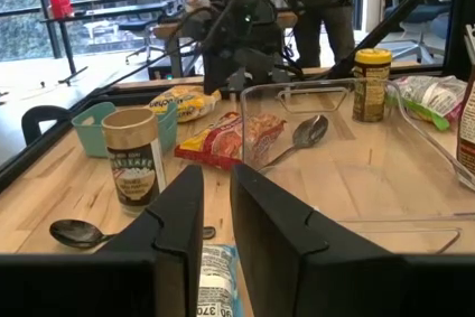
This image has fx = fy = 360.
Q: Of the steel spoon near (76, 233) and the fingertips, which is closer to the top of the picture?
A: The fingertips are closer to the top edge than the steel spoon near (76, 233).
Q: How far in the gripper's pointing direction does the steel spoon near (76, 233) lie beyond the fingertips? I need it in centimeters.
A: Around 21.0 cm to go.
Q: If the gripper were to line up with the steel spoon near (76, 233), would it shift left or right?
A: Left, no doubt.
